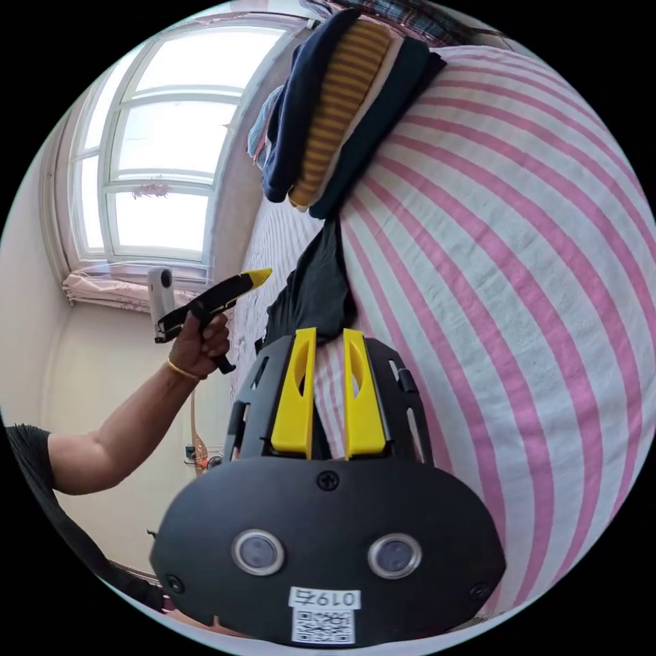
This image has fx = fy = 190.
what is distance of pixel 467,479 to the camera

3.0 in.

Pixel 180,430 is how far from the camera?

44.7 in.

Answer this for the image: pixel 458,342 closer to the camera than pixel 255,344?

Yes.

